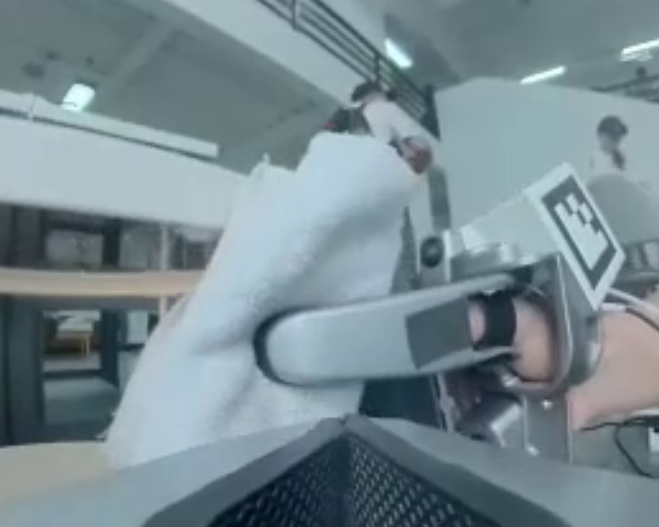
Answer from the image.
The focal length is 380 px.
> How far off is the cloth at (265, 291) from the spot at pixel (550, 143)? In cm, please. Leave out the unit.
529.0
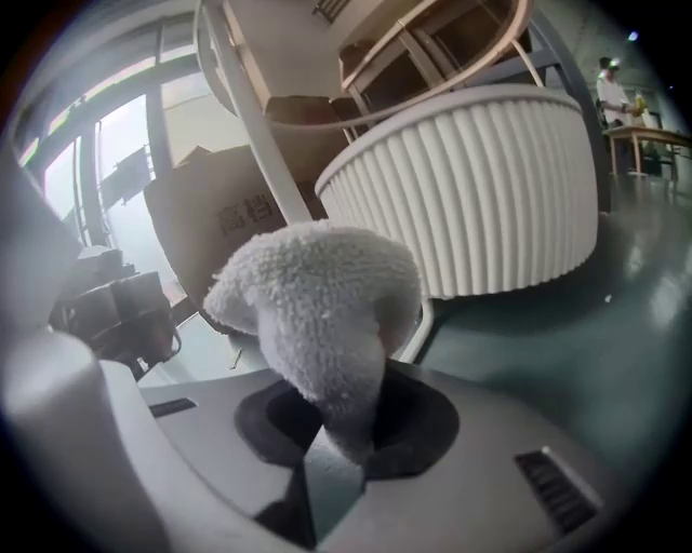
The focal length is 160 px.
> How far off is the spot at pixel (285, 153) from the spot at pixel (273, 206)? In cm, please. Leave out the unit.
19.1
